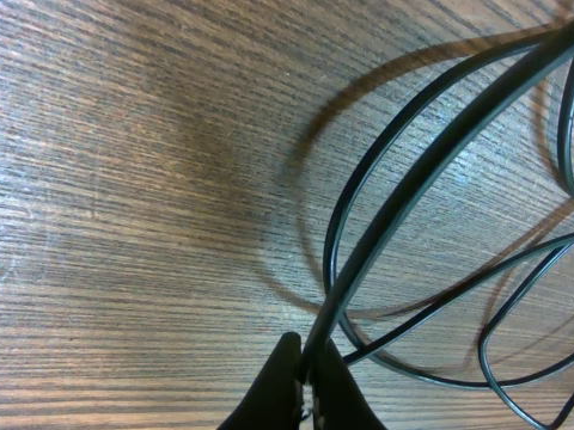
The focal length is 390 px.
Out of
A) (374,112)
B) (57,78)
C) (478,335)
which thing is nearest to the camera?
(57,78)

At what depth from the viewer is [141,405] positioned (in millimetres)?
123

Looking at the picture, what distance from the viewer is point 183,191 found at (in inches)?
3.53

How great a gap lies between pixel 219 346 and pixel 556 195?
0.128m

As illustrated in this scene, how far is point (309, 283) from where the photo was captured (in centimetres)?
11.7

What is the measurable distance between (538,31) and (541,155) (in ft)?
0.135

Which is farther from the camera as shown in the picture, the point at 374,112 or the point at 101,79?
the point at 374,112

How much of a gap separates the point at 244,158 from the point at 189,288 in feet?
0.128

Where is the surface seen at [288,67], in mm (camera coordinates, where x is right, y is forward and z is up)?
(0, 82, 31)

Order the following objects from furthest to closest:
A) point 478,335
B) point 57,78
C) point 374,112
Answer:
point 478,335 → point 374,112 → point 57,78

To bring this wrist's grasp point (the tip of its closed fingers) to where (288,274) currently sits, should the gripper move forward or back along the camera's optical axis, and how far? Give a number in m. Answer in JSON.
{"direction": "forward", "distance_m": 0.018}

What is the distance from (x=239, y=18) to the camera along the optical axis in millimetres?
75

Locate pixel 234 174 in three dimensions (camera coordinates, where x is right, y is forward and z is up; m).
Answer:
(-0.012, 0.091, 0.009)

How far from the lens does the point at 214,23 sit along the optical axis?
0.074 m

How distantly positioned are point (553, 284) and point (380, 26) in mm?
148

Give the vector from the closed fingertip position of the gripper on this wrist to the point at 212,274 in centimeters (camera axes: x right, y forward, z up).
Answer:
(-2.5, 0.9, 1.8)

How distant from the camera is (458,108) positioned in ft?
0.330

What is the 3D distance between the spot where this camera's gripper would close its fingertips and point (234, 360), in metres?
0.039

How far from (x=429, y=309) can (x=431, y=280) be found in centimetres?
1.5

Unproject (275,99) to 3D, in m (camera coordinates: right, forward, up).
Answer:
(-0.002, 0.085, 0.025)

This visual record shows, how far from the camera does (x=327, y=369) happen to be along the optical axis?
0.072m

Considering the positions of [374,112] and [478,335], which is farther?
[478,335]

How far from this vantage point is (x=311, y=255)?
0.112 meters

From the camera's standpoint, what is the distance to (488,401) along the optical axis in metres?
0.212

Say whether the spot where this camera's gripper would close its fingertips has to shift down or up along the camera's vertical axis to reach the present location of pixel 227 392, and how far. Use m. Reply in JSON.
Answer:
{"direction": "down", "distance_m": 0.027}

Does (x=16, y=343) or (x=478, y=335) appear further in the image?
(x=478, y=335)
